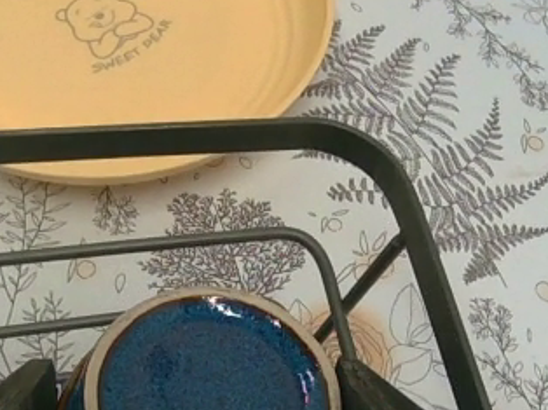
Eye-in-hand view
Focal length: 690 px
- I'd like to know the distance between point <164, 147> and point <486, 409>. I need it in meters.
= 0.085
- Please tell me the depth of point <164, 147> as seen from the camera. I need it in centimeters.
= 15.4
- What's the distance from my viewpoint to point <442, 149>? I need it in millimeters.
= 310
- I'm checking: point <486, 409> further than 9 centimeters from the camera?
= yes
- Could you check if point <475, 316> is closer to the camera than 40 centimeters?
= yes
